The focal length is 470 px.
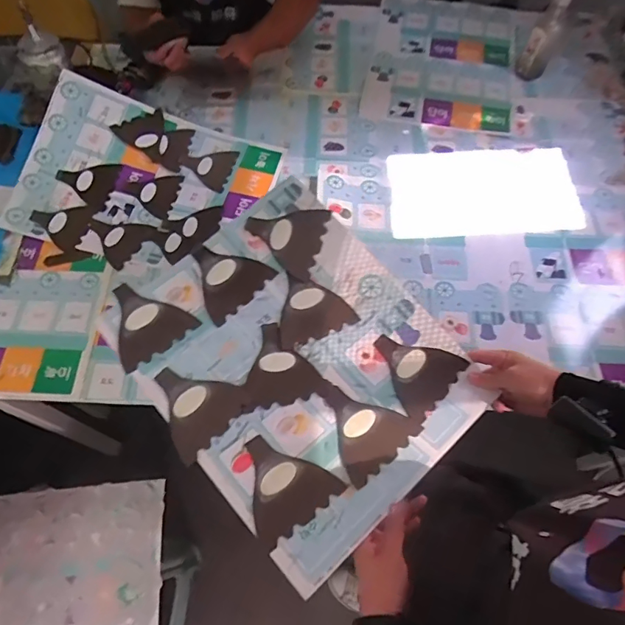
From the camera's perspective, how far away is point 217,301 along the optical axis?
0.689m

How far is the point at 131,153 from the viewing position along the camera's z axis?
98.1cm

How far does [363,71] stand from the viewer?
0.983m

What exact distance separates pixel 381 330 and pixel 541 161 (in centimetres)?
60.9

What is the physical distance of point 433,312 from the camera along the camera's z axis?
87.4 centimetres

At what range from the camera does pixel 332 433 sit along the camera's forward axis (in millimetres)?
627

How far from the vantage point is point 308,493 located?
0.585m

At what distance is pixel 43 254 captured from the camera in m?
0.922

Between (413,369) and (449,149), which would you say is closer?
(413,369)

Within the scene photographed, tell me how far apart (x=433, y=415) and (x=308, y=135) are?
66.3cm

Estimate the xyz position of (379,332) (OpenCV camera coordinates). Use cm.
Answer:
(9.9, 3.0, 69.0)

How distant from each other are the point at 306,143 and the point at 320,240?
1.327 ft

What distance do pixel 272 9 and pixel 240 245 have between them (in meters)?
0.676

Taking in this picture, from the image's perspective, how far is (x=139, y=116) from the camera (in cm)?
98.9

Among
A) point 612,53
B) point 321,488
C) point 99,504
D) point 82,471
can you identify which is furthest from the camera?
point 82,471

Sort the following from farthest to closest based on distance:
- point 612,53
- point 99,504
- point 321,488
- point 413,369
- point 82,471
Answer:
point 82,471 > point 99,504 > point 612,53 > point 413,369 > point 321,488

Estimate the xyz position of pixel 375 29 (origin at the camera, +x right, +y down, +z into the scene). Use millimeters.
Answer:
(135, -606, 1003)

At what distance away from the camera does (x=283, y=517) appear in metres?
0.569

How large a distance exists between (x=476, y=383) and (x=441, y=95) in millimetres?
631

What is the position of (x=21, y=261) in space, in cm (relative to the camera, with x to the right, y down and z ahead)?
(-56.8, -10.0, 91.4)

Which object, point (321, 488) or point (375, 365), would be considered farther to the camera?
point (375, 365)

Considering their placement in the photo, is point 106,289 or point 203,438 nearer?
point 203,438

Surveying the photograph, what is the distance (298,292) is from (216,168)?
16.98 inches
